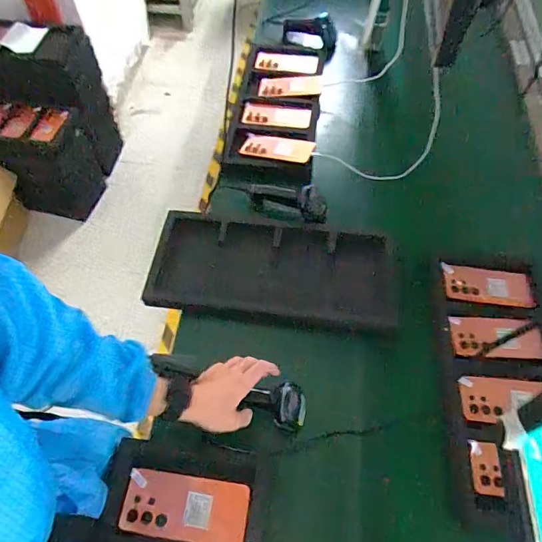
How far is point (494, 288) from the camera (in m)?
0.844
